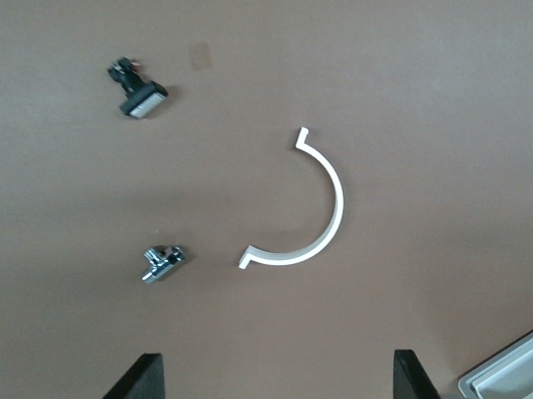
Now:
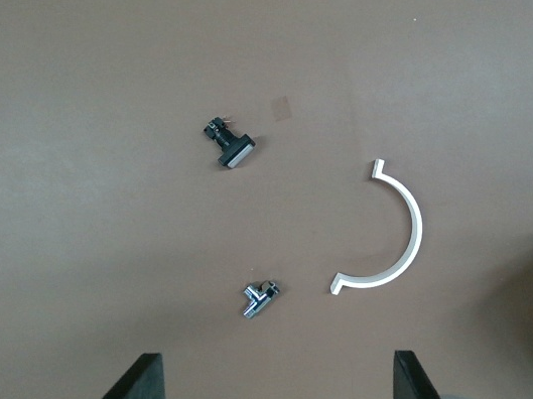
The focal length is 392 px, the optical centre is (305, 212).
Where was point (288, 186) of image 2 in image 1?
[202, 146]
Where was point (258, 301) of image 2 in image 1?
[159, 267]
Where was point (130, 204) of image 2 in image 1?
[21, 145]
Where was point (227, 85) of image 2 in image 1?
[139, 20]
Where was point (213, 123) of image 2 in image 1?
[118, 64]
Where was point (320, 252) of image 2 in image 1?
[232, 221]
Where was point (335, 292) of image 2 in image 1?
[241, 266]
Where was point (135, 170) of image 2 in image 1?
[28, 107]
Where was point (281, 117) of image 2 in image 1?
[199, 66]
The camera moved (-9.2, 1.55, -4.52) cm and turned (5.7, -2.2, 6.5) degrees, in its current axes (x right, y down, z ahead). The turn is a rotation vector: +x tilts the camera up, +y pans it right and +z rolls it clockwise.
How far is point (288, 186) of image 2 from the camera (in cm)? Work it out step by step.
Match in image 1: (202, 146)
Lens distortion: small
Corrected for the turn = (202, 146) rotated by (-5.7, 2.2, -6.5) degrees = (214, 197)
Shift in x = 214 - 288 = -74 px
Pixels from centre = 214 - 305 = -91 px
Depth = (focal length * move right - pixels from centre * move ahead) / shift = (392 * (-9.2) - (-91) * (-4.52)) / (-74) = (-3606.4 - 411.32) / (-74) = -4017.72 / (-74) = 54.3 cm
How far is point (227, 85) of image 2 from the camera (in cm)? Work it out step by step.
Match in image 1: (139, 20)
Lens distortion: small
Corrected for the turn = (139, 20) rotated by (-5.7, 2.2, -6.5) degrees = (145, 86)
Shift in x = 145 - 227 = -82 px
Pixels from centre = 145 - 305 = -160 px
Depth = (focal length * move right - pixels from centre * move ahead) / shift = (392 * (-9.2) - (-160) * (-4.52)) / (-82) = (-3606.4 - 723.2) / (-82) = -4329.6 / (-82) = 52.8 cm
